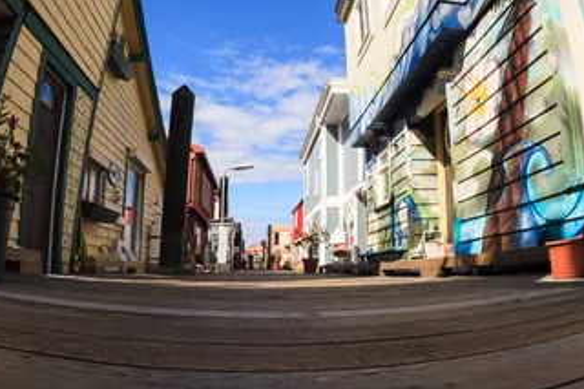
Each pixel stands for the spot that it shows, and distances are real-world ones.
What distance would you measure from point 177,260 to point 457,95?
166 inches

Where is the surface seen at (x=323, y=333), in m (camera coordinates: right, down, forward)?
(0.08, 0.40, 1.46)

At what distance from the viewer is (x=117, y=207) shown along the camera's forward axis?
7546mm

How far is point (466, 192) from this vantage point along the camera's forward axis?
5678 mm

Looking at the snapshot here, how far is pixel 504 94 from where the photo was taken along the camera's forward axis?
486 centimetres

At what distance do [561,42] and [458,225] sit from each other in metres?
2.46

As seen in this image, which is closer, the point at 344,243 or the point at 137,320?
the point at 137,320

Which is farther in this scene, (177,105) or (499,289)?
(177,105)

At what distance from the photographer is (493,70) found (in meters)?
5.04

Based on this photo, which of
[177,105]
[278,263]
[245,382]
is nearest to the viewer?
[245,382]

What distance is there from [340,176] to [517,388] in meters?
15.8

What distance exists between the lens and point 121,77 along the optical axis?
726cm

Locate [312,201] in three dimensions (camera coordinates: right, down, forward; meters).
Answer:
(0.79, 0.21, 20.67)

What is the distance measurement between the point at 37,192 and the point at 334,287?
3.51 metres

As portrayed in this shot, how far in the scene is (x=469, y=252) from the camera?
5.60 metres

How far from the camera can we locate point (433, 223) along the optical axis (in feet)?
23.1

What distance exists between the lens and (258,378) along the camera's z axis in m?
0.93

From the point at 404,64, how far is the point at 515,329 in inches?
232

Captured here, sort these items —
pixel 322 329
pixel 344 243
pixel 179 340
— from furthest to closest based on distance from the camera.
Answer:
1. pixel 344 243
2. pixel 322 329
3. pixel 179 340

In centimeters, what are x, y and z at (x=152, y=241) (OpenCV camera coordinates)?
(-304, 99, 986)

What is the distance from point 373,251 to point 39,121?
675cm

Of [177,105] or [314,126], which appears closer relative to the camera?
[177,105]

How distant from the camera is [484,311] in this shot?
193cm
